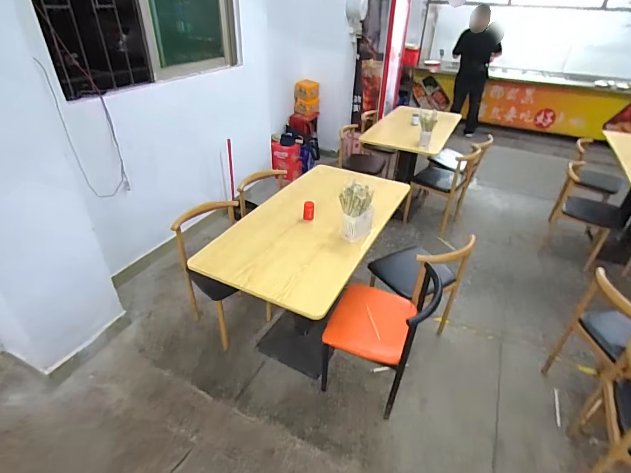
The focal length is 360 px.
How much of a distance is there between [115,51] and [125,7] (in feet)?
0.986

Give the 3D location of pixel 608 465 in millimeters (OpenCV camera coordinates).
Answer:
(1030, 807, 1270)

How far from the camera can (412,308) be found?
5.321ft

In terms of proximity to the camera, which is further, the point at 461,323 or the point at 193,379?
the point at 461,323

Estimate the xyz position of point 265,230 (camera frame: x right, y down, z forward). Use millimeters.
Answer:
(-218, -27, 1571)

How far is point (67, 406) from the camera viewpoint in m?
1.509

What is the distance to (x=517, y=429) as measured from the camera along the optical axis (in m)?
1.543

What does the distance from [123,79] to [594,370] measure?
9.359 ft

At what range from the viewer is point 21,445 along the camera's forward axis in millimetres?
1457

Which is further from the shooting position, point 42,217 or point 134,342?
point 134,342

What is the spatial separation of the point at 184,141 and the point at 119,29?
2.245 feet

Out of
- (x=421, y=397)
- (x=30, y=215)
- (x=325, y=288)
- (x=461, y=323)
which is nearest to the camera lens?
(x=325, y=288)

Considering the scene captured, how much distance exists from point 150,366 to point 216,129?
1626 millimetres

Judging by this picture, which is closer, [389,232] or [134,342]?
[134,342]

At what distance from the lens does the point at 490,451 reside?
1.494 metres

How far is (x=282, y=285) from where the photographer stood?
4.206 feet

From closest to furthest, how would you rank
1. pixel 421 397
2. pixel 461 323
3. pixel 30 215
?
pixel 30 215 < pixel 421 397 < pixel 461 323

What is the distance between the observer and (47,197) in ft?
4.900

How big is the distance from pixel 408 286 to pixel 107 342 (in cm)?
147.7

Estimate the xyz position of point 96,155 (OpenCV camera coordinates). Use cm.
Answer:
(-104.7, -38.7, 172.7)

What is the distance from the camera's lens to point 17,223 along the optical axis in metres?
1.409

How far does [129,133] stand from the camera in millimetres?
1941

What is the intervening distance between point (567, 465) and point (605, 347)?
1.624 ft
